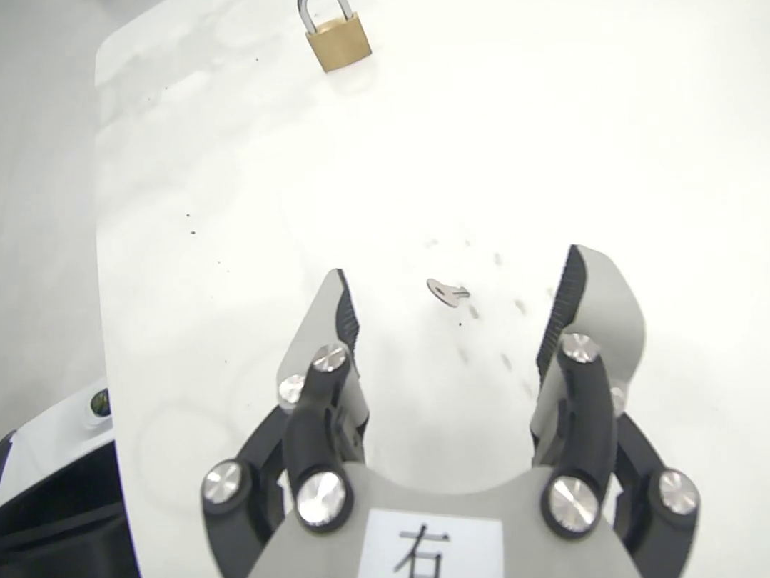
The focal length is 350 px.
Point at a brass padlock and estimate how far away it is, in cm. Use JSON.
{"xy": [340, 42], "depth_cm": 27.9}
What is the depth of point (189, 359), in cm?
20.7
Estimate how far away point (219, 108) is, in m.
0.31
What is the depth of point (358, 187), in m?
0.24
